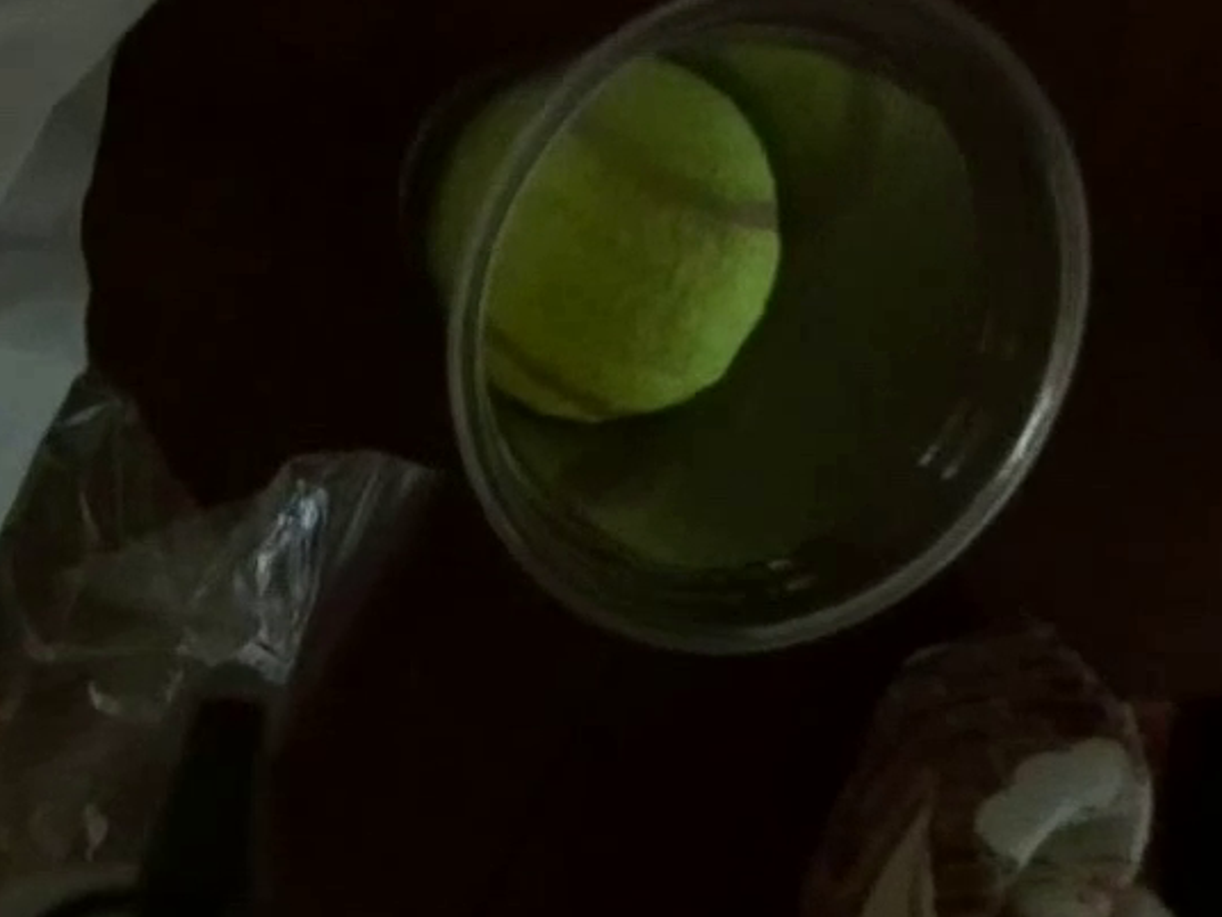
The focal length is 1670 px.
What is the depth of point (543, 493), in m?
0.269
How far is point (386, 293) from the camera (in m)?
0.327
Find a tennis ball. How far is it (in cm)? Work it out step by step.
Pixel: (641, 242)
Edge pixels: (480, 266), (778, 211)
Apparent size = √((778 − 480)² + (266 − 211)²) = 303 px
Actual size ≈ 5.0 cm
Distance = focal length × actual size ÷ apparent size = 1670 × 5.0 ÷ 303 = 27.6 cm
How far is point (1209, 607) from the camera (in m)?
0.408
